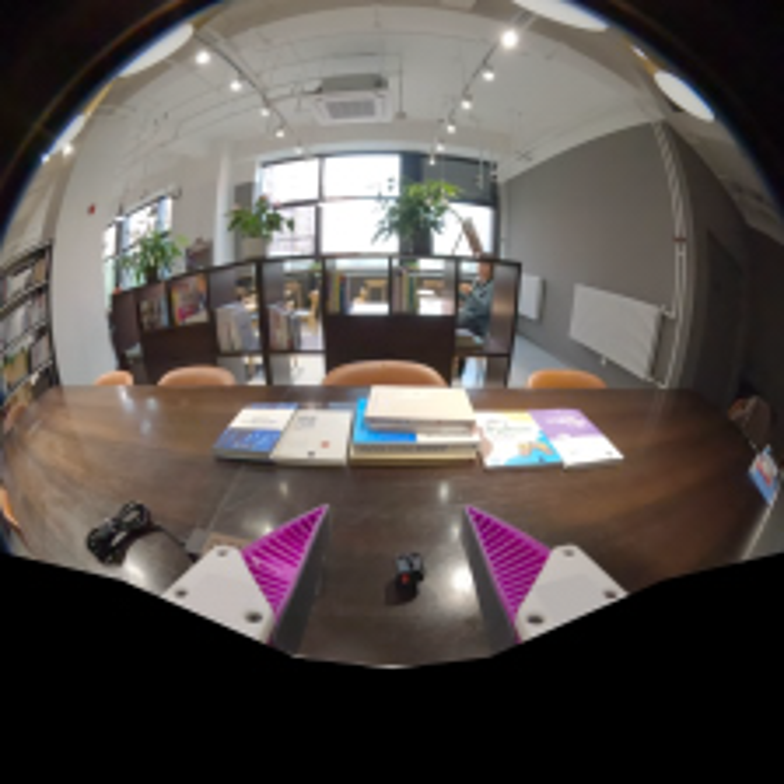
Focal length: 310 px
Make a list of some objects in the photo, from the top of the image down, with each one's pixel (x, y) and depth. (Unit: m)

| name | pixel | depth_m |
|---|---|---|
| green potted plant | [421, 208] | 1.539 |
| green potted plant | [257, 225] | 1.729 |
| white radiator | [530, 302] | 4.718 |
| white radiator | [624, 330] | 2.447 |
| orange chair | [362, 372] | 1.065 |
| orange chair | [201, 376] | 1.051 |
| orange chair | [544, 379] | 1.091 |
| book | [390, 407] | 0.685 |
| book | [253, 435] | 0.660 |
| book | [313, 435] | 0.696 |
| book | [509, 439] | 0.704 |
| book | [579, 442] | 0.671 |
| book | [365, 442] | 0.624 |
| book | [467, 456] | 0.629 |
| small black object | [407, 568] | 0.349 |

